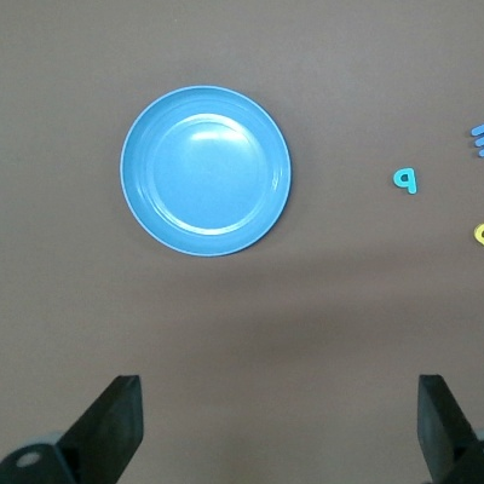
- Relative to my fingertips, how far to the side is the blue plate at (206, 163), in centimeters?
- 11.5 cm left
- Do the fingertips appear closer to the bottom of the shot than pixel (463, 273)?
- yes
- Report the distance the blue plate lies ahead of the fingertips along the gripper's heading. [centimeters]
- 40.1 cm
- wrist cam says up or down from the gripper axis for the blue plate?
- up
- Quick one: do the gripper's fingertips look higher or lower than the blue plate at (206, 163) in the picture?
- lower
